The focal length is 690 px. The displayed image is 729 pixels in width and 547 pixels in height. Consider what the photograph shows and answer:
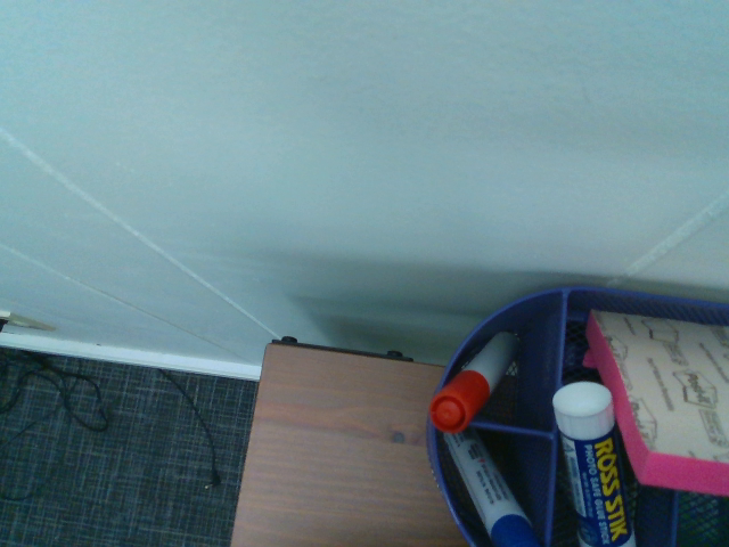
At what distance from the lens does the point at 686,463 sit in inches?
7.67

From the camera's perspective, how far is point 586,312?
27.3 cm

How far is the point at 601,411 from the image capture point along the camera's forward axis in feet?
0.725
